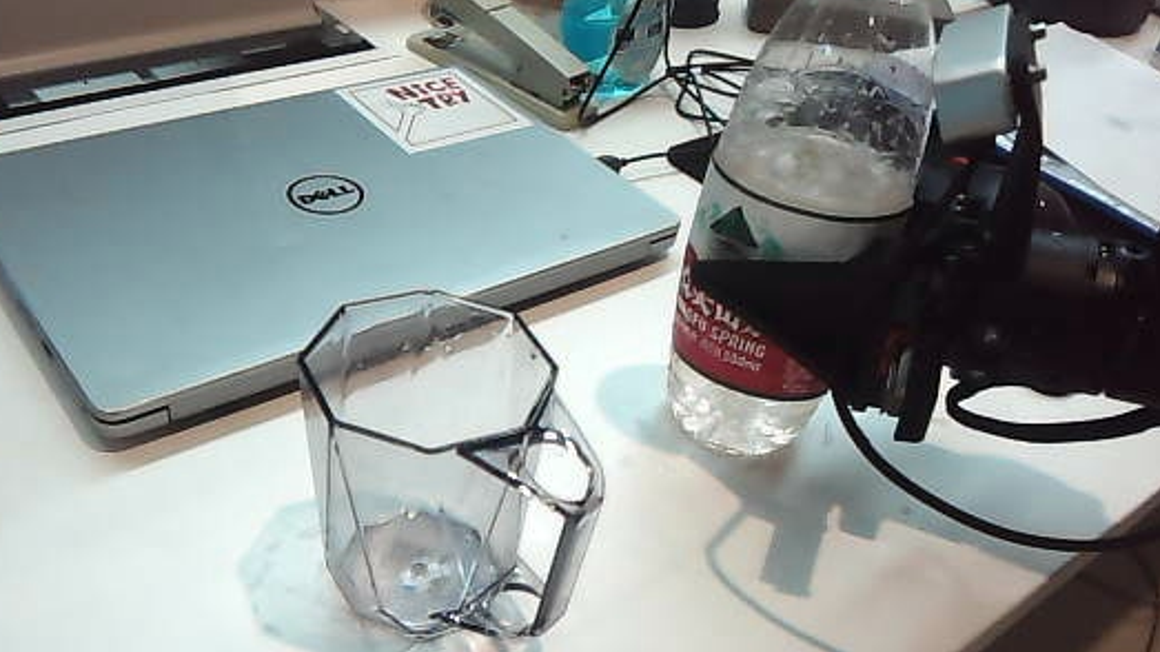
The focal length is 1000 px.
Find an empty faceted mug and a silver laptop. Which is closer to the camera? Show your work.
Empty faceted mug: pixel (444, 464), depth ≈ 29.3 cm
Silver laptop: pixel (300, 198), depth ≈ 53.3 cm
Comparison: 29.3 < 53.3
Closer: empty faceted mug
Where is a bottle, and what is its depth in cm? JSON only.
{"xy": [810, 131], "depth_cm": 34.1}
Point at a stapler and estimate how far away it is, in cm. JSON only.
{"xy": [500, 32], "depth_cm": 67.9}
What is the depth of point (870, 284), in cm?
35.4
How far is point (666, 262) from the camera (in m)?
0.56
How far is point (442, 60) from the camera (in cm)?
72.0
